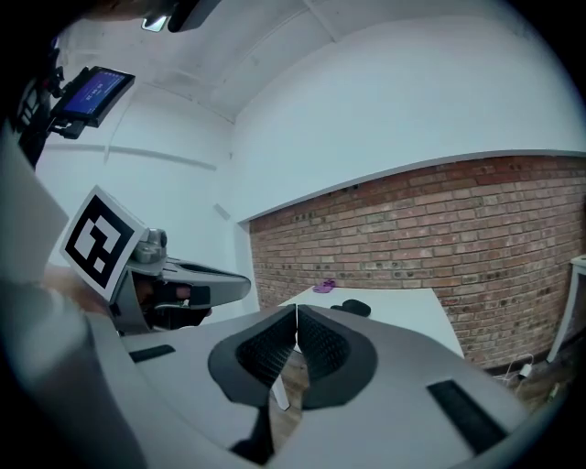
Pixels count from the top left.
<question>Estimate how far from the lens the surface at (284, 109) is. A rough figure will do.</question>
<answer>104 cm</answer>
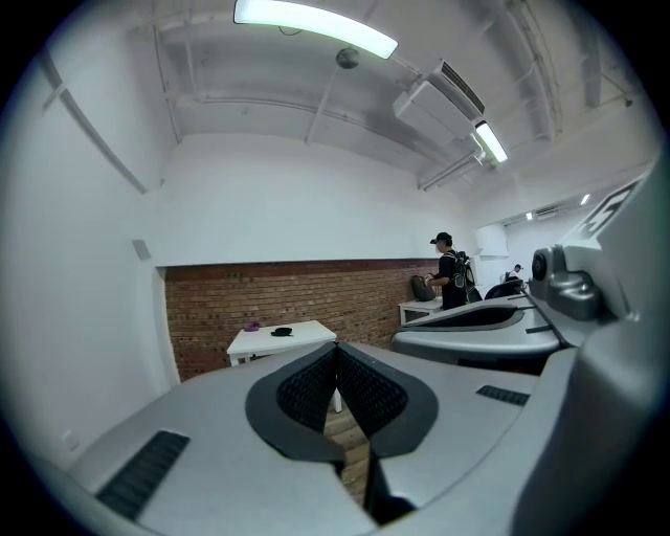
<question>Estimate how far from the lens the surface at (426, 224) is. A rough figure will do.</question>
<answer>263 cm</answer>
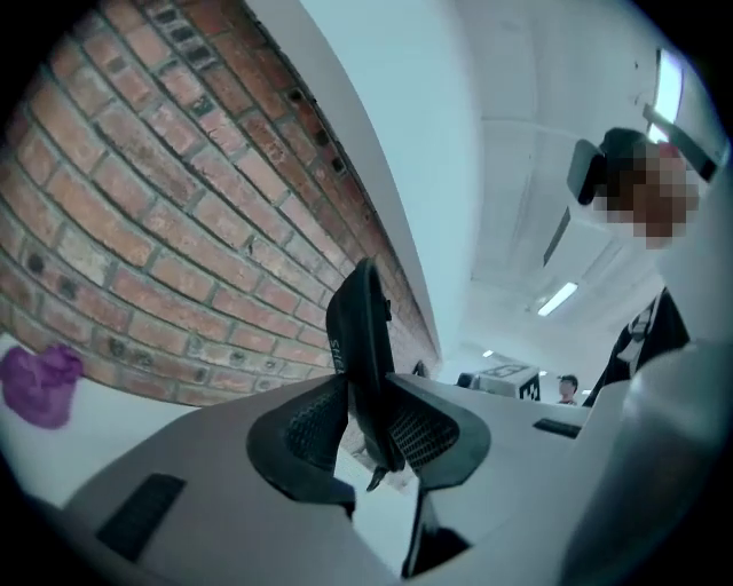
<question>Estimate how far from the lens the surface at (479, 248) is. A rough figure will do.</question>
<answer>255 cm</answer>
